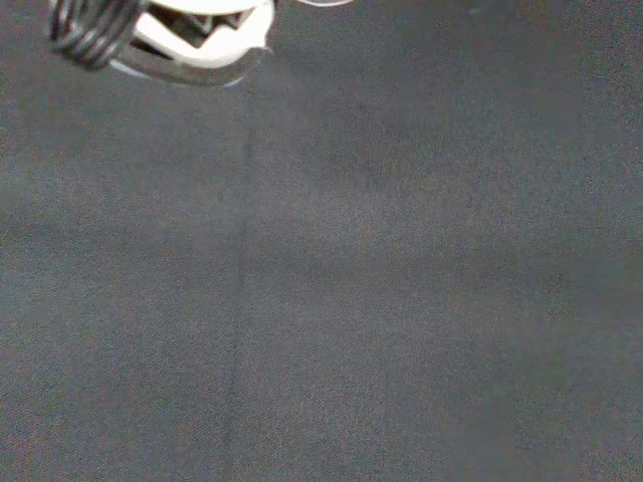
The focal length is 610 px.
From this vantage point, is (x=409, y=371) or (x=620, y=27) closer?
(x=409, y=371)

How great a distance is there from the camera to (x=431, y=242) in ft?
0.861

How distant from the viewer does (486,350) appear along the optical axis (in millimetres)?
247

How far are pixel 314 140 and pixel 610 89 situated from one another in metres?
0.187

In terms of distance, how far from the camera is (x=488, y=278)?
26.3 cm

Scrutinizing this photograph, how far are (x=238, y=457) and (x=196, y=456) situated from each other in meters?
0.013

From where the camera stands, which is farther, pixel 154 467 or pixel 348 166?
pixel 348 166

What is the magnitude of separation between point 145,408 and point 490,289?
146 millimetres

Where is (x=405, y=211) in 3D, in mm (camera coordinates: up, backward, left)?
(13, -265, -35)

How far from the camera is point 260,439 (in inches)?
8.06

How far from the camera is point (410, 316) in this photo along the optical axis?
24.3 centimetres

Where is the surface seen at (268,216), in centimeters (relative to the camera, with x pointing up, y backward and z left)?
(1.0, -24.4, 2.2)

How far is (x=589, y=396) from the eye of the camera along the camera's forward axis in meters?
0.252

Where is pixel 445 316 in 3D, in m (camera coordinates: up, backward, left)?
(-0.030, -0.248, -0.049)

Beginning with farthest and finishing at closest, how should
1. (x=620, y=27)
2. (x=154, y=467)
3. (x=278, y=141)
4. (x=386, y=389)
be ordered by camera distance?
1. (x=620, y=27)
2. (x=278, y=141)
3. (x=386, y=389)
4. (x=154, y=467)

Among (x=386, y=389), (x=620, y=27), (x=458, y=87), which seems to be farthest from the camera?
(x=620, y=27)

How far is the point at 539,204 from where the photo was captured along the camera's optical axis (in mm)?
292

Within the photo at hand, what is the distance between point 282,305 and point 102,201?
76mm

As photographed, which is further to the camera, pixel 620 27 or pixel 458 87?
pixel 620 27

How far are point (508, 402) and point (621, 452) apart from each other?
51mm

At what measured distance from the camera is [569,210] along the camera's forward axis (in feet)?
0.971

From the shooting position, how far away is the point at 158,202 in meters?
0.232

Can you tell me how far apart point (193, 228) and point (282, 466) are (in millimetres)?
91
